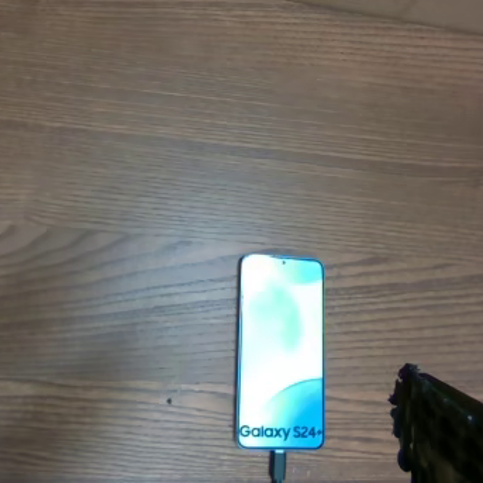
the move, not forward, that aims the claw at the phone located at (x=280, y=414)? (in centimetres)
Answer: right: 8.0 / down: 22.6
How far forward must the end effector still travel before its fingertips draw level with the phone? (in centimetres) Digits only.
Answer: 19.7
